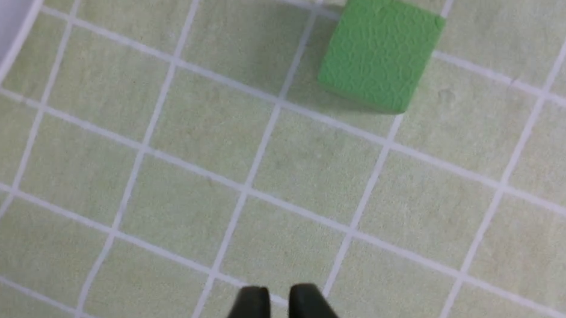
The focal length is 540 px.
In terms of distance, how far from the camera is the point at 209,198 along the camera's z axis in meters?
0.239

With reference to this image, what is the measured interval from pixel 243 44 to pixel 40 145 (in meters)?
0.102

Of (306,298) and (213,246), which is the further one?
(213,246)

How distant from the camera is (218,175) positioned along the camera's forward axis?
238mm

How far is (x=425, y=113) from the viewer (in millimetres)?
233

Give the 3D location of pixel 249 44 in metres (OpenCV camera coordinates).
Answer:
(-0.015, -0.049, 0.237)

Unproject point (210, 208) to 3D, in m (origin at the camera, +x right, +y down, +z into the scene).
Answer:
(-0.032, 0.022, 0.239)

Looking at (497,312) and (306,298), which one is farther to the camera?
(497,312)

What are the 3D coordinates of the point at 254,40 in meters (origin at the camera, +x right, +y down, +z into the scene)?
(-0.012, -0.051, 0.237)

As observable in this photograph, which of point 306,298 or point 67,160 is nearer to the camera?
point 306,298

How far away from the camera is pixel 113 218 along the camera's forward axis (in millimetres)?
241

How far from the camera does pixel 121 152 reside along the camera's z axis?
0.240 meters

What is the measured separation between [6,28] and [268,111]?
0.377ft

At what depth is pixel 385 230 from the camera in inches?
9.26

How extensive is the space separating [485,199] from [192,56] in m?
0.138

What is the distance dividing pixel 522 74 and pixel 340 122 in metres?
0.076

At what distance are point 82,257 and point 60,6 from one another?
0.369 feet

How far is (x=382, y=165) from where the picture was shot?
0.235 metres

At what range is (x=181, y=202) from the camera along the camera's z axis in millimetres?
240

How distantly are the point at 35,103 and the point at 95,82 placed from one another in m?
0.029

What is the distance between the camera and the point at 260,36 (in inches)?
9.31
